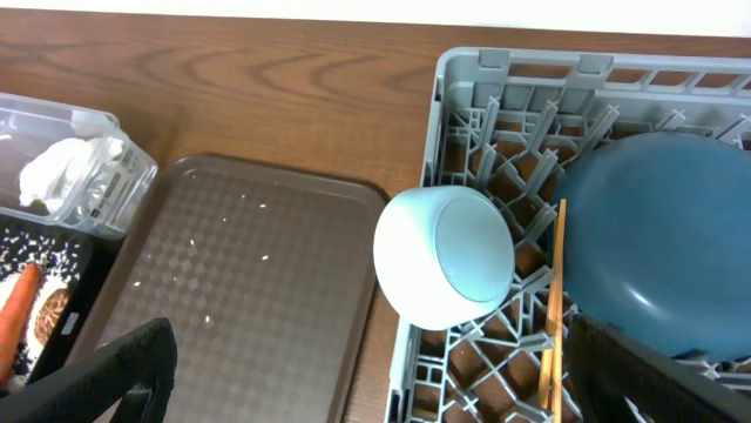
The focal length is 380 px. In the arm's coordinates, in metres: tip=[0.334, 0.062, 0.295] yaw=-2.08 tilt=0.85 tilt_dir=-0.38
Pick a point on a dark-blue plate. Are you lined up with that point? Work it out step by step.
Dark-blue plate: pixel (657, 235)
Where the gripper would land if lowered vertically: (411, 369)
Offset right in the image ≈ 0.194 m
Offset up in the image ≈ 0.096 m
Image right, in the arm's axes = (cos(yaw), sin(yaw)) = (cos(-2.08), sin(-2.08)) = (-0.487, -0.873)
Image up, in the arm's axes = (-sin(yaw), cos(yaw)) = (0.873, -0.487)
Move = offset right × image right + offset up × image up = 0.194 × (-0.487, -0.873) + 0.096 × (0.873, -0.487) = (-0.011, -0.216) m
Goal = tip + move = (0.334, 0.062) + (-0.011, -0.216) = (0.323, -0.154) m
Length of the move = √((-0.011)² + (-0.216)²) = 0.216 m
Lined up (within 0.02 m)? 0.216 ≥ 0.02, so no
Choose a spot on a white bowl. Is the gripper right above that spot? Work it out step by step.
White bowl: pixel (452, 254)
Where the gripper would land if lowered vertically: (411, 369)
Offset right in the image ≈ 0.033 m
Offset up in the image ≈ 0.074 m
Image right, in the arm's axes = (cos(yaw), sin(yaw)) = (cos(-2.08), sin(-2.08)) = (-0.487, -0.873)
Image up, in the arm's axes = (-sin(yaw), cos(yaw)) = (0.873, -0.487)
Move = offset right × image right + offset up × image up = 0.033 × (-0.487, -0.873) + 0.074 × (0.873, -0.487) = (0.049, -0.065) m
Goal = tip + move = (0.334, 0.062) + (0.049, -0.065) = (0.383, -0.003) m
Length of the move = √(0.049² + (-0.065)²) = 0.081 m
Lined up (within 0.02 m)? 0.081 ≥ 0.02, so no
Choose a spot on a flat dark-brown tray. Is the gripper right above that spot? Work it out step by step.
Flat dark-brown tray: pixel (235, 270)
Where the gripper would land if lowered vertically: (411, 369)
Offset right in the image ≈ -0.199 m
Offset up in the image ≈ 0.102 m
Image right, in the arm's axes = (cos(yaw), sin(yaw)) = (cos(-2.08), sin(-2.08)) = (-0.487, -0.873)
Image up, in the arm's axes = (-sin(yaw), cos(yaw)) = (0.873, -0.487)
Move = offset right × image right + offset up × image up = -0.199 × (-0.487, -0.873) + 0.102 × (0.873, -0.487) = (0.186, 0.124) m
Goal = tip + move = (0.334, 0.062) + (0.186, 0.124) = (0.520, 0.186) m
Length of the move = √(0.186² + 0.124²) = 0.224 m
Lined up (within 0.02 m)? 0.224 ≥ 0.02, so no
